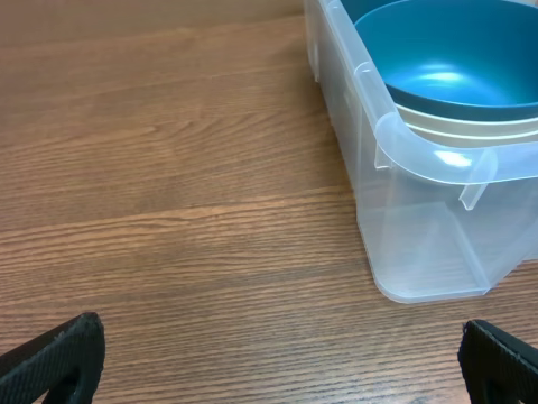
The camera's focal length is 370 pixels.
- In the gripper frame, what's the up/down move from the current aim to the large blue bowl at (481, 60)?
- 45 millimetres up
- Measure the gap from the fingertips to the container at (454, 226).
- 115 millimetres
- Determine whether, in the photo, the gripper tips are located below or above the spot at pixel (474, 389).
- above
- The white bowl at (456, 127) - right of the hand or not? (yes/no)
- yes
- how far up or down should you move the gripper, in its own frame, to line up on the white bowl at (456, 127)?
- 16 millimetres up
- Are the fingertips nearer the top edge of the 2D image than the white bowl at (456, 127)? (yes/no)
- no
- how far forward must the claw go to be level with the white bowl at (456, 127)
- 150 millimetres
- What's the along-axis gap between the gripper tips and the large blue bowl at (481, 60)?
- 277 millimetres
